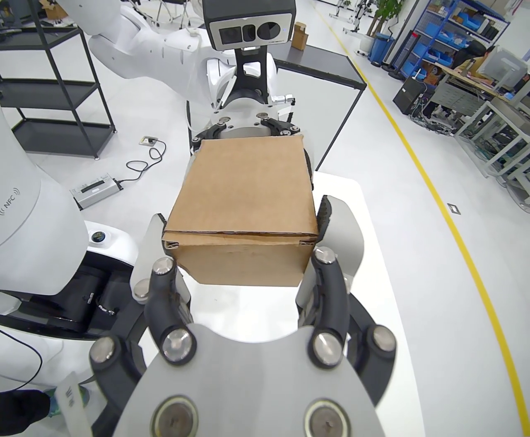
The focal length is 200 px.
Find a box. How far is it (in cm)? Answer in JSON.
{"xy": [242, 222], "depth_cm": 10.0}
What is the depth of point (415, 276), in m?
1.33
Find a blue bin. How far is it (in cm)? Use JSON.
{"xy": [383, 41], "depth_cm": 359.2}
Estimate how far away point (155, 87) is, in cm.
201.7
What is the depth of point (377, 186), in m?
1.78
